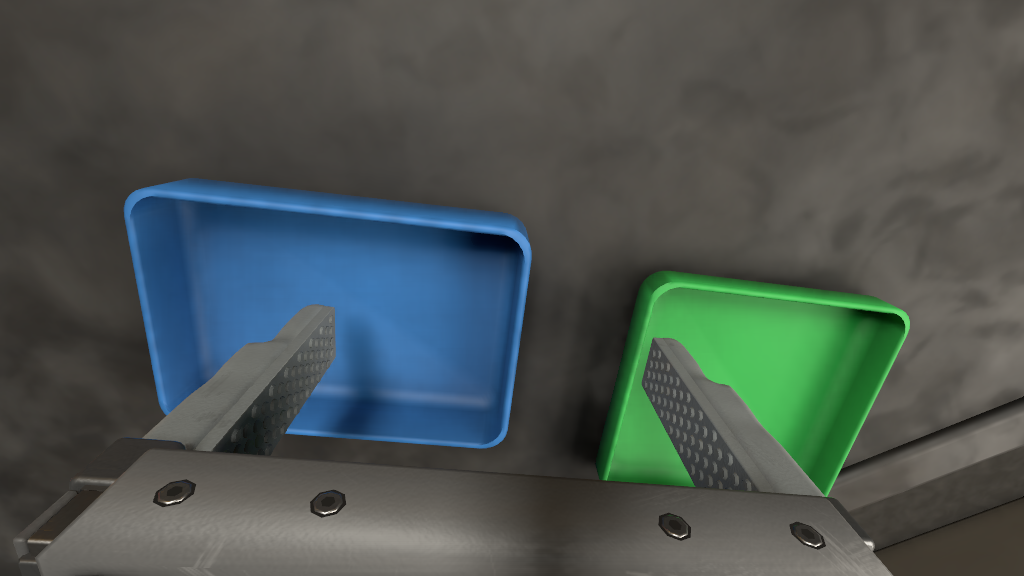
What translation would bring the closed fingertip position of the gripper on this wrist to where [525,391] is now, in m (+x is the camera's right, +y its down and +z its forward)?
(0.012, 0.025, 0.041)

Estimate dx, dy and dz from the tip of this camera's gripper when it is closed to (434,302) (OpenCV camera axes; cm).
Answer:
(-2.5, -1.5, 2.1)

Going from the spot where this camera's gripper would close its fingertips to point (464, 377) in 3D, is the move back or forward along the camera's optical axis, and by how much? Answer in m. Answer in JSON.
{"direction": "forward", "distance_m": 0.034}

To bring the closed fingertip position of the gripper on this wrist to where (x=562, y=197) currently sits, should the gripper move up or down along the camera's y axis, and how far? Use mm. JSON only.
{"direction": "up", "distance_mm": 55}

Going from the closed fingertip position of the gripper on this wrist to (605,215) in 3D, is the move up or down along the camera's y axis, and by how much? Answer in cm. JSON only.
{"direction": "up", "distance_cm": 4.9}

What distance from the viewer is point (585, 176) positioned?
0.170 meters

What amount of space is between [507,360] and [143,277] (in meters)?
0.126

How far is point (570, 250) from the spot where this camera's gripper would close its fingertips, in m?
0.050

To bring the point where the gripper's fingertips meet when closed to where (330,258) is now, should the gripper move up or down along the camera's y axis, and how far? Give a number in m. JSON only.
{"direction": "up", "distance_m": 0.032}

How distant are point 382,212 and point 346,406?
0.295 feet

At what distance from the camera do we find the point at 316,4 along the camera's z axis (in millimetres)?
148

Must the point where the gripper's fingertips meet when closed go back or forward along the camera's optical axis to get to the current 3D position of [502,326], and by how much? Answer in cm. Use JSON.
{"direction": "forward", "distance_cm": 2.5}

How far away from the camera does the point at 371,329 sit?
187 millimetres

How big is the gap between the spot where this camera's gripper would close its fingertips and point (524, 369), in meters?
0.041

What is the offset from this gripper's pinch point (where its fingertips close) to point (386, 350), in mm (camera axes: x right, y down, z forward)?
(-46, 5, 28)

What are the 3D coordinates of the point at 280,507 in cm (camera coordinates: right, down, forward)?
(-3.2, 3.0, 6.3)

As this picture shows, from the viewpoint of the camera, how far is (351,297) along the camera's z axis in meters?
0.182

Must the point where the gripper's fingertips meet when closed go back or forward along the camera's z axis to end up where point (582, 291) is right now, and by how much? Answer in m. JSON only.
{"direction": "forward", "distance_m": 0.024}

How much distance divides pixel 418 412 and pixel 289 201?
0.321 feet

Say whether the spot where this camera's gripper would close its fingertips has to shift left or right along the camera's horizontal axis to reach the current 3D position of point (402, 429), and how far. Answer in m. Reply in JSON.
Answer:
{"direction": "left", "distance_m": 0.037}
